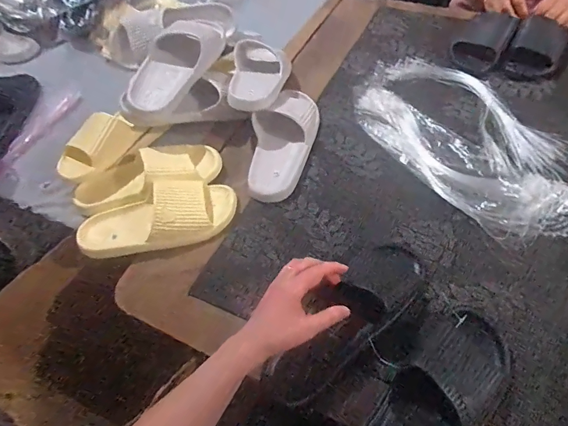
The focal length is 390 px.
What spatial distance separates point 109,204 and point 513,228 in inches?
25.98

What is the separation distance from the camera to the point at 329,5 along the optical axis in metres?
1.03

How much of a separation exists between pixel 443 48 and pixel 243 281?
67.5 centimetres

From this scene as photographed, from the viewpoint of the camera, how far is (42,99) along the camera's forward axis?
0.90 meters

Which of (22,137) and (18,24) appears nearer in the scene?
(22,137)

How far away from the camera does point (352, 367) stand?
478 mm

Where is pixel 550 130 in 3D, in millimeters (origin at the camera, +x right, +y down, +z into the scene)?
(501, -156, 700)

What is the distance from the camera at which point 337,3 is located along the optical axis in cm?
103.6

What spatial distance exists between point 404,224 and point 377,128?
0.702 feet

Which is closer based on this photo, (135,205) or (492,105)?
(135,205)

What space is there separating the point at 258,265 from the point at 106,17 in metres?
0.86

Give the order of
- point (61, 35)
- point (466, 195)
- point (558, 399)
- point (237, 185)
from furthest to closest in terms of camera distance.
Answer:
1. point (61, 35)
2. point (237, 185)
3. point (466, 195)
4. point (558, 399)

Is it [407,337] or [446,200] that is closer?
[407,337]

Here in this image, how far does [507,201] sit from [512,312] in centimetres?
17.5

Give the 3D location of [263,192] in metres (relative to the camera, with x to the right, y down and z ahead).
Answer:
(-0.033, -0.034, 0.674)

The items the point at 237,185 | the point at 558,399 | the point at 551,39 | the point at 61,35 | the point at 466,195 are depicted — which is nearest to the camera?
the point at 558,399

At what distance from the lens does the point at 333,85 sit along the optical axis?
0.84m

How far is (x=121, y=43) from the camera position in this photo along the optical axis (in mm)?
815

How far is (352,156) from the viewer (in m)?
0.72

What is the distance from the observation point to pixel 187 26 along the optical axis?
2.465 feet

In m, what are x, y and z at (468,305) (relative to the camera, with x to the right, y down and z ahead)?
(0.249, 0.125, 0.511)

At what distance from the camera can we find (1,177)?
79.6 centimetres

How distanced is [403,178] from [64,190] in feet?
2.01
